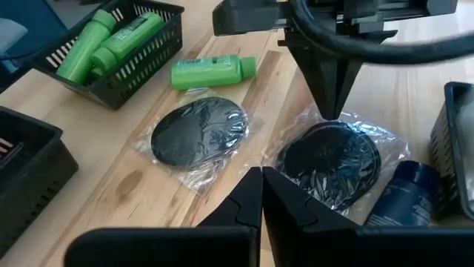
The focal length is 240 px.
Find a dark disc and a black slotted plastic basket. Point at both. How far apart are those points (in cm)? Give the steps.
Dark disc: at (200, 132), depth ≈ 24.1 cm
Black slotted plastic basket: at (111, 90), depth ≈ 25.5 cm
Difference across the image ≈ 10.8 cm
Depth difference = 25.5 - 24.1 = 1.4 cm
Total distance = √(difference across the image² + depth difference²) = √(10.8² + 1.4²) = 10.9 cm
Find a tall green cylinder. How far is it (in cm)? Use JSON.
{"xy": [75, 69], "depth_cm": 26.9}
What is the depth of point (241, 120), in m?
0.248
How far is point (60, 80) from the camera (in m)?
0.247
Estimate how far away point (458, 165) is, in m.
0.156
